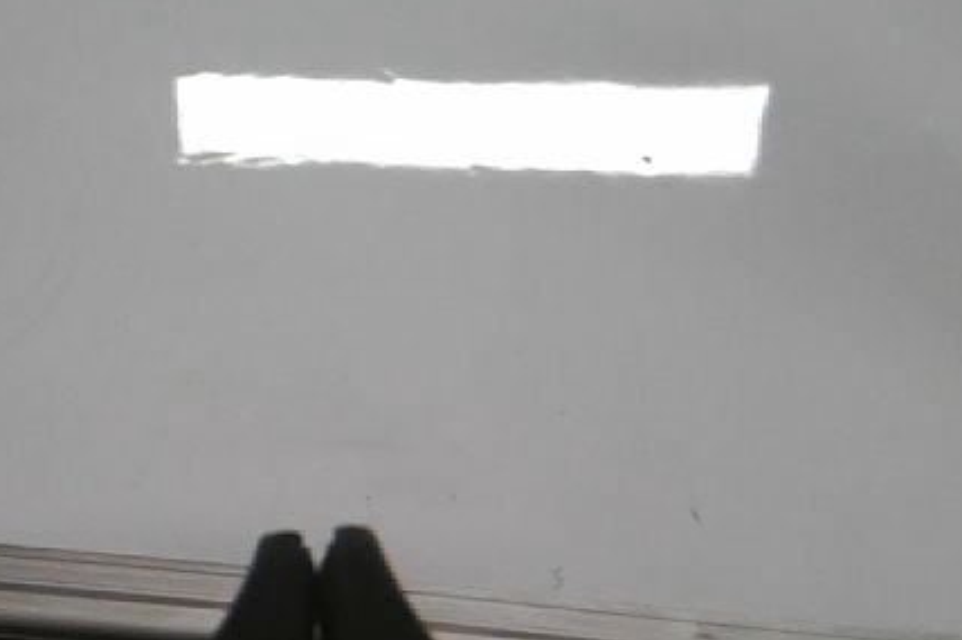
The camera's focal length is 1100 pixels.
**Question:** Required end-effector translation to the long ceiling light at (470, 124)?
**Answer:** 4.5 centimetres to the right, then 1.1 centimetres up, then 21.0 centimetres forward

